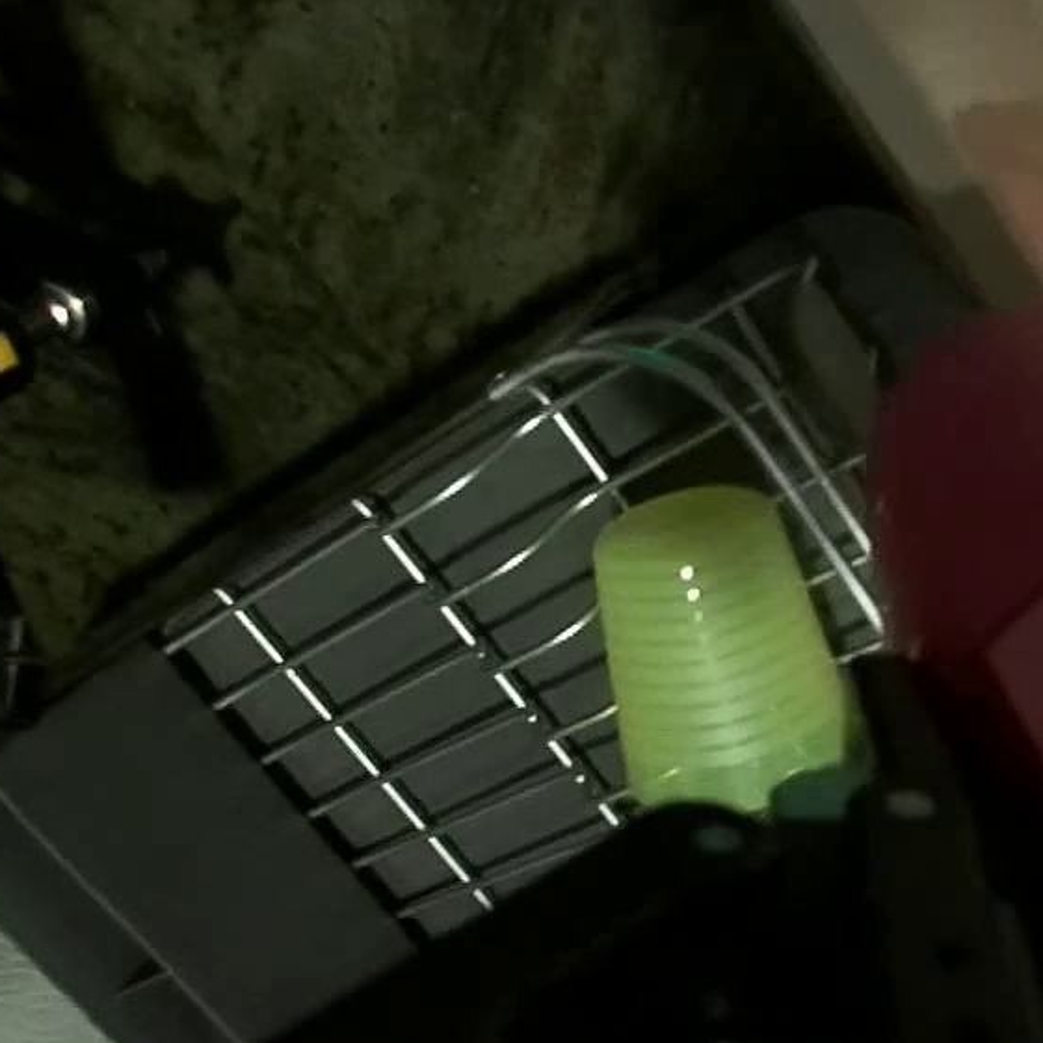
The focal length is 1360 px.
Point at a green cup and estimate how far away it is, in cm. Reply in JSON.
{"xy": [720, 655], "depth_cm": 40.2}
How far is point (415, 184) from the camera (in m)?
0.474
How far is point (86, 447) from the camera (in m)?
0.588
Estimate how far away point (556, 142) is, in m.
0.450
